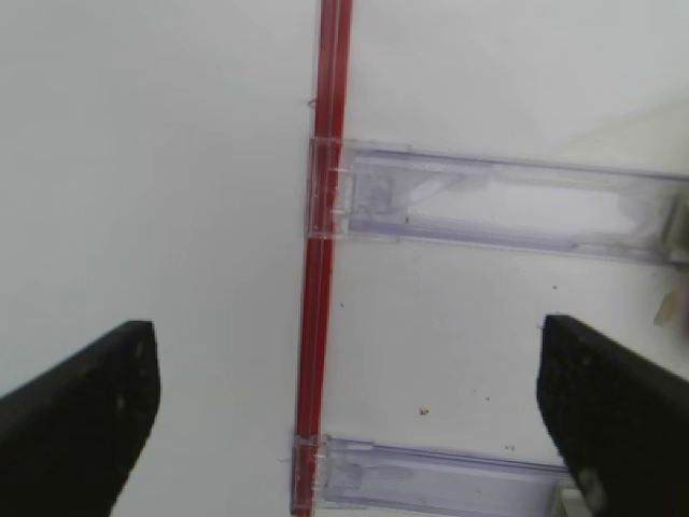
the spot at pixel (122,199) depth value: 21.1 cm
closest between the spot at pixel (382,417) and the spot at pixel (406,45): the spot at pixel (406,45)
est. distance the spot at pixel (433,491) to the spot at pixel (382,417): 4.8 cm
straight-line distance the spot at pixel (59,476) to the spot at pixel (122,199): 14.5 cm
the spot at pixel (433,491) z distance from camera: 25.3 cm
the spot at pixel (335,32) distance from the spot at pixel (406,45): 2.5 cm
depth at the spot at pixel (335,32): 18.2 cm
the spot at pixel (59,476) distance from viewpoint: 8.3 cm
